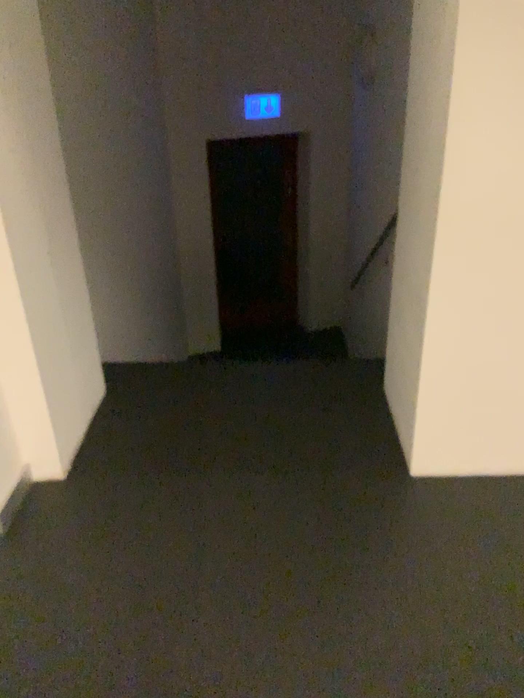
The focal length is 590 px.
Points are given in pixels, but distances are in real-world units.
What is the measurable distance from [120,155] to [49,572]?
2709 mm

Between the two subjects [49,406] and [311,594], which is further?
[49,406]

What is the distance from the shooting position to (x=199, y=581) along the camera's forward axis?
169cm

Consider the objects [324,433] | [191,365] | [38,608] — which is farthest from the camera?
[191,365]

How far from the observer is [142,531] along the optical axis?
1.87m

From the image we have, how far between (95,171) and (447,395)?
219 centimetres

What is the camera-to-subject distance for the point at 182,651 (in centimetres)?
148

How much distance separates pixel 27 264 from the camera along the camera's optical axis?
1.82 metres

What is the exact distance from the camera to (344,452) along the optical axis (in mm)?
2191

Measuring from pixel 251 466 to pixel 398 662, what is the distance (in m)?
0.86

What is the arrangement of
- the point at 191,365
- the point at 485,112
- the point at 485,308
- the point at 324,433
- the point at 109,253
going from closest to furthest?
the point at 485,112 → the point at 485,308 → the point at 324,433 → the point at 191,365 → the point at 109,253

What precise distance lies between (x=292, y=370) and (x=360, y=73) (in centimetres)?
286

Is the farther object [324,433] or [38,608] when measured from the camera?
[324,433]

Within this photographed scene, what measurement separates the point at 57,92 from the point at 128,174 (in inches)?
70.7

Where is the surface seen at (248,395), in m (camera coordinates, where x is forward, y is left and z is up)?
(2.58, 0.05, -0.24)

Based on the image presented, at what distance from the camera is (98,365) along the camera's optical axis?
2.79 meters

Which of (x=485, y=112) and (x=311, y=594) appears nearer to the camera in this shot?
(x=485, y=112)

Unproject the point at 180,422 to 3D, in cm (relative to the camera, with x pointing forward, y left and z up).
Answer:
(240, 33, -33)

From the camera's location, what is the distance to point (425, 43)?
5.75 ft

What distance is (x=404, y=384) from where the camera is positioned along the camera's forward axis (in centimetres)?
220

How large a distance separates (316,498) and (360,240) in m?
3.32

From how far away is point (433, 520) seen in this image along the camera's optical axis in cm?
188

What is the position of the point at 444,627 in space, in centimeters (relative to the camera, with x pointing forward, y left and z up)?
(153, -48, -74)
